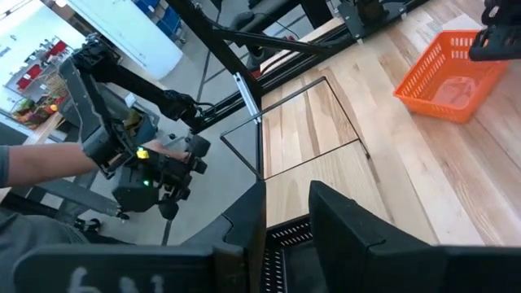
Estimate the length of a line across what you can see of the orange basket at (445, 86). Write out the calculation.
Physical size ≈ 12.6 cm
Opposite edges: (423, 53), (482, 101)
Size in pixels = √((482 − 423)² + (101 − 53)²) = 76 px
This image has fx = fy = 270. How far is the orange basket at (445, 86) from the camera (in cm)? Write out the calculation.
Depth = focal length × physical size / size in pixels = 270 × 12.6 / 76 = 44.8 cm
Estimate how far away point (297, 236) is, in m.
0.43
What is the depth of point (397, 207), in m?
0.40
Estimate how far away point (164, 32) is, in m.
4.73
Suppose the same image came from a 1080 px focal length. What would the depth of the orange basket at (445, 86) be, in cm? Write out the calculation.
Depth = focal length × physical size / size in pixels = 1080 × 12.6 / 76 = 179.1 cm
